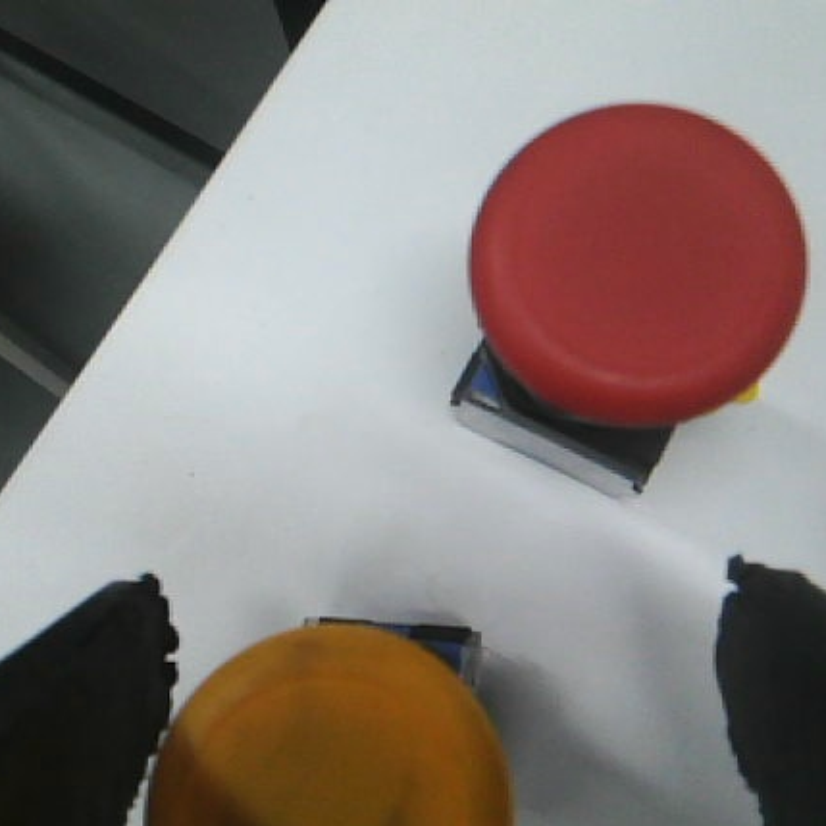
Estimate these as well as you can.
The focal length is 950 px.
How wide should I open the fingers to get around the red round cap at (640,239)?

It's about 3.8 centimeters across.

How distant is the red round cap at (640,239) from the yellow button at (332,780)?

~6.8 centimeters

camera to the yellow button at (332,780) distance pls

Maybe 9.8 centimeters.

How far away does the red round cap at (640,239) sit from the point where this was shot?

Close to 10.9 centimeters.

